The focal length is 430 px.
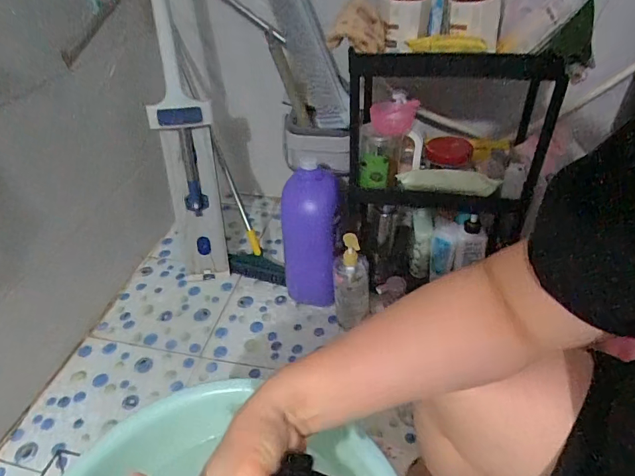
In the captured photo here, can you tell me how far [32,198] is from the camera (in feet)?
3.297

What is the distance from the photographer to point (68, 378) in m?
0.921

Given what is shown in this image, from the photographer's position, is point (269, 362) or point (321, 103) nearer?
point (269, 362)

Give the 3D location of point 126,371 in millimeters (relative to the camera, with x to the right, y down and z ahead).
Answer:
(-422, 295, 931)

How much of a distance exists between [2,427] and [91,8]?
845mm

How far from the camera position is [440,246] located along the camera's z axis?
1.001 metres

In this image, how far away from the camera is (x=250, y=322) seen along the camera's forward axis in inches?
40.44

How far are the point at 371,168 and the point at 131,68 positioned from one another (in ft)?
1.853

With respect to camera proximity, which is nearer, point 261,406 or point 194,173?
point 261,406

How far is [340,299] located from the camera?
95.0cm

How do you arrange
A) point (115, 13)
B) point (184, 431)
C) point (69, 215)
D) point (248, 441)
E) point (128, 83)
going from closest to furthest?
point (248, 441) < point (184, 431) < point (115, 13) < point (128, 83) < point (69, 215)

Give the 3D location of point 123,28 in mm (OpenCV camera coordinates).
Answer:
(-395, -426, 865)

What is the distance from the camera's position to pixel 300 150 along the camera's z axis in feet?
3.424

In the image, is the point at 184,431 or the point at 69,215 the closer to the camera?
the point at 184,431

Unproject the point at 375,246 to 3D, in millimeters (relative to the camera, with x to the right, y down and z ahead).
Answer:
(145, 23, 1067)

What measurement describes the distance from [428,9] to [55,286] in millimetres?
1007

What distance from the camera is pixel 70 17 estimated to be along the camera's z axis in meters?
0.858

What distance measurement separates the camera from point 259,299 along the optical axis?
1.087 metres

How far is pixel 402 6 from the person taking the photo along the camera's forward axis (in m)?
0.771

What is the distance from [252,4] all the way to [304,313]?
0.773 meters

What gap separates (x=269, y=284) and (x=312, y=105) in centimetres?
47.3

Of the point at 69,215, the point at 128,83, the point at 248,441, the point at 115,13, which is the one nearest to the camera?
the point at 248,441

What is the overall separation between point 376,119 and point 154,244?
2.265 ft
